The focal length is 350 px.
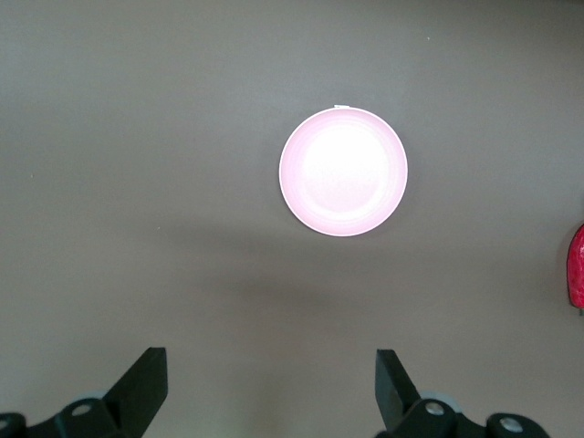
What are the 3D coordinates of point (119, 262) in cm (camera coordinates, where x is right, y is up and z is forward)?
(-29.7, -6.7, 59.5)

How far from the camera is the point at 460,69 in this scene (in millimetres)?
540

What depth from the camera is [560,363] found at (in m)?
0.61

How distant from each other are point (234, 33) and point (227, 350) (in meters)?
0.52

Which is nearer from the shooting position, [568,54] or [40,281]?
[568,54]

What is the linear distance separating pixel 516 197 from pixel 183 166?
1.772 ft

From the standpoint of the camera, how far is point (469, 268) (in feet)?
1.93

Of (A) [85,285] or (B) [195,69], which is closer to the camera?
(B) [195,69]

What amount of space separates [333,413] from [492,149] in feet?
1.73

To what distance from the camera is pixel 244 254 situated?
0.59 metres

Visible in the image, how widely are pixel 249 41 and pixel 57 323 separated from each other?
575 mm

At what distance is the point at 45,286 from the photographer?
603 millimetres

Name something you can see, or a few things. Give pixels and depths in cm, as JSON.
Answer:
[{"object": "pink plate", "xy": [343, 172], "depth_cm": 56.3}]

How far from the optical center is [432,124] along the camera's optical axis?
553 mm

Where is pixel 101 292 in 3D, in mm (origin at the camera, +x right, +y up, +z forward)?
(-332, -119, 603)

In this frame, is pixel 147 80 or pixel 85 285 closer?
pixel 147 80

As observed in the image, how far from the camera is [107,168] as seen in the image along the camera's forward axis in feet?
1.87

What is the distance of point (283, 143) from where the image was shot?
1.841 ft
